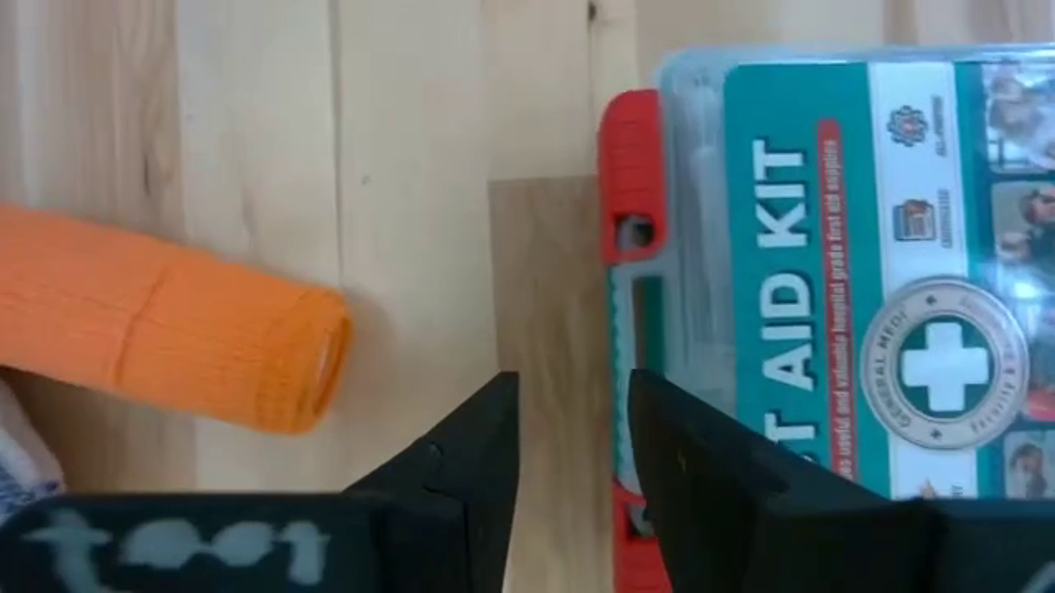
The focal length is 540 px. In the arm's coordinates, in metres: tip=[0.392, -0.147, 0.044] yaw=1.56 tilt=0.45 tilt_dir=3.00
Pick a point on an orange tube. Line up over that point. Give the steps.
Orange tube: at (155, 323)
Spot straight below the gripper: (558, 383)
Gap right in the image ≈ -0.091 m
Gap up in the image ≈ 0.014 m
Image right, in the arm's axes = (cos(yaw), sin(yaw)) = (cos(1.56), sin(1.56)) = (0.011, 1.000)
Image up, in the arm's axes = (-sin(yaw), cos(yaw)) = (-1.000, 0.011)
Move = gap right × image right + gap up × image up = -0.091 × (0.011, 1.000) + 0.014 × (-1.000, 0.011) = (-0.015, -0.091) m
Target = tip + move = (0.392, -0.147) + (-0.015, -0.091) = (0.377, -0.238) m
Length of the move = √((-0.015)² + (-0.091)²) = 0.092 m
Lined up to begin with (within 0.02 m)? 0.092 ≥ 0.02, so no
